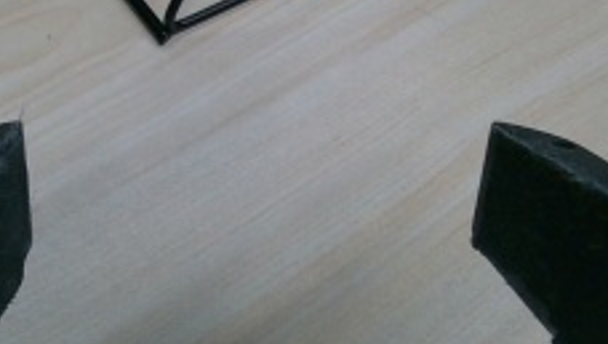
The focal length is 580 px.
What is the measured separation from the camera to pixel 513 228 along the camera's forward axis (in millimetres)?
97

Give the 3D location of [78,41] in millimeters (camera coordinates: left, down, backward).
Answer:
(72, -42, -174)

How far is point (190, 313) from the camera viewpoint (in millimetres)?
146

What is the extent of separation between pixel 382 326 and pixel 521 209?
7.1 centimetres

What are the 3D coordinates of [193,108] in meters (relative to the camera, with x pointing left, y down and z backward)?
(0.034, -0.019, -0.172)

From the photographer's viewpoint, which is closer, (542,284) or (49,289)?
(542,284)

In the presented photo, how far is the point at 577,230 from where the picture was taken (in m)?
0.085

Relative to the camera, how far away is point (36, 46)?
17.0 cm

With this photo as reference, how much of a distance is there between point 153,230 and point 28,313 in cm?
3.7

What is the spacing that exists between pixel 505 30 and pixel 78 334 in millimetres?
168

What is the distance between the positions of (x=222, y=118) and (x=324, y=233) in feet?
0.146

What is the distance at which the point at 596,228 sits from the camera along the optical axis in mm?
82

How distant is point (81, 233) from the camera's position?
0.488 feet

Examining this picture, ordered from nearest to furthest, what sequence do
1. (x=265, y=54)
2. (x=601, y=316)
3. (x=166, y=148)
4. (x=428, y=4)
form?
(x=601, y=316), (x=166, y=148), (x=265, y=54), (x=428, y=4)

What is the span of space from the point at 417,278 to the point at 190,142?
0.072 metres

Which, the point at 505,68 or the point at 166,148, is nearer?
the point at 166,148

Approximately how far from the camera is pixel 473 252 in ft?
0.557

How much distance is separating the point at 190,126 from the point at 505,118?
3.86 inches

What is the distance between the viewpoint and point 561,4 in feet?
0.724

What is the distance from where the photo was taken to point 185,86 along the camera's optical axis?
0.175 m

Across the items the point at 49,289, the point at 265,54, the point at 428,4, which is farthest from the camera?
the point at 428,4

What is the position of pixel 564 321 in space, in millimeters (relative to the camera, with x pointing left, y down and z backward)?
(-35, 20, -89)

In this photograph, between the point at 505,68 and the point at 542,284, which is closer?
the point at 542,284
